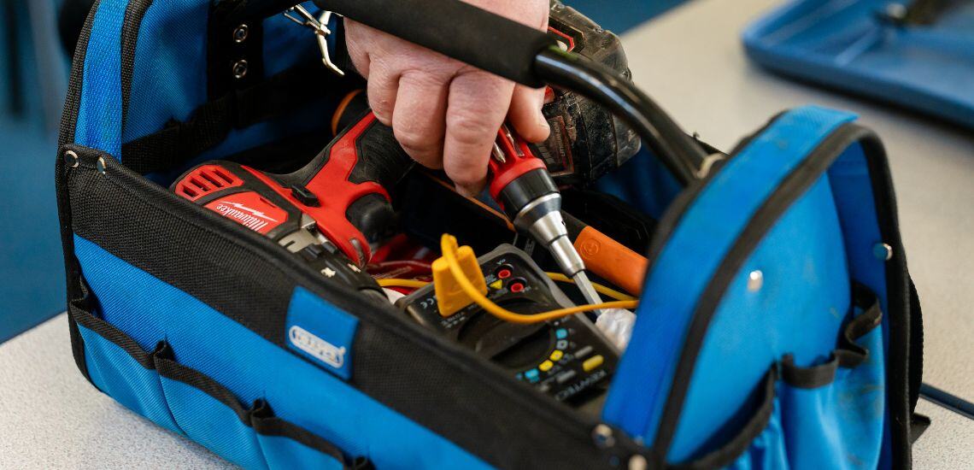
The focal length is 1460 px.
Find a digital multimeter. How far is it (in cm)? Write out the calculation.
Position in the image: (517, 344)
Edges: (428, 285), (609, 373)
Size in pixels = √((609 - 428)² + (373 - 285)²) = 201 px
Actual size ≈ 12.0 cm
Distance = focal length · actual size / size in pixels = 1460 · 12.0 / 201 = 87.2 cm
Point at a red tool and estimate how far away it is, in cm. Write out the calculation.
Position in the image: (313, 200)
Edges: (178, 194), (389, 198)
Size in pixels = √((389 - 178)² + (198 - 194)²) = 211 px
Actual size ≈ 14.2 cm
Distance = focal length · actual size / size in pixels = 1460 · 14.2 / 211 = 98.3 cm
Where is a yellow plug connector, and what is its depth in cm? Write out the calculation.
Position in the image: (452, 285)
Edges: (442, 315), (472, 248)
Size in pixels = √((472 - 442)² + (315 - 248)²) = 73 px
Actual size ≈ 4.4 cm
Distance = focal length · actual size / size in pixels = 1460 · 4.4 / 73 = 88.0 cm
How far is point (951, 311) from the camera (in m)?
1.139
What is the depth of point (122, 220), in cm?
91.9
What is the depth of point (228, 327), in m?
0.880
